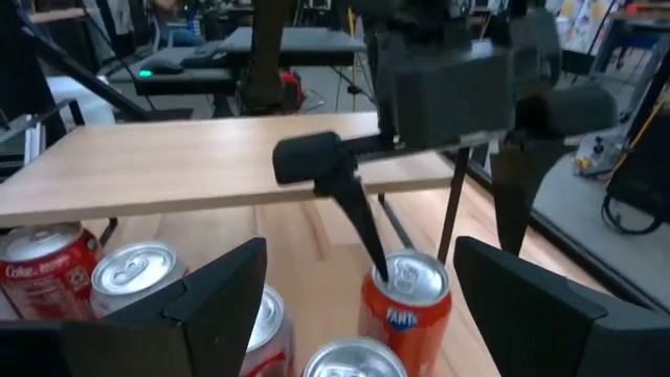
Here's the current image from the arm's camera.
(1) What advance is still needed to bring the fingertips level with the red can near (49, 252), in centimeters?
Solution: 12.3 centimeters in the pointing direction.
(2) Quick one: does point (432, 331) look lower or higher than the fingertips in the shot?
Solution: Point (432, 331) is lower in the shot.
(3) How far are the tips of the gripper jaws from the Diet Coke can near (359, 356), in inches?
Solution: About 4.2 inches straight-line.
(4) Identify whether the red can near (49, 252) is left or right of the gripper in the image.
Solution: Should be left.
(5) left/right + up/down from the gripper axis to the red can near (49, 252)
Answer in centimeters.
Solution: The sideways and vertical offset from the gripper's axis to the red can near (49, 252) is 22.4 centimeters left and 7.8 centimeters down.
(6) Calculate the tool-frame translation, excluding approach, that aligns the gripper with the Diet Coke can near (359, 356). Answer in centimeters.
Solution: Move the gripper 0.4 centimeters right and 9.7 centimeters down.
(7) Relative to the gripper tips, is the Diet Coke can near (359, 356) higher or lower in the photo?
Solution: The Diet Coke can near (359, 356) is lower in the photo.
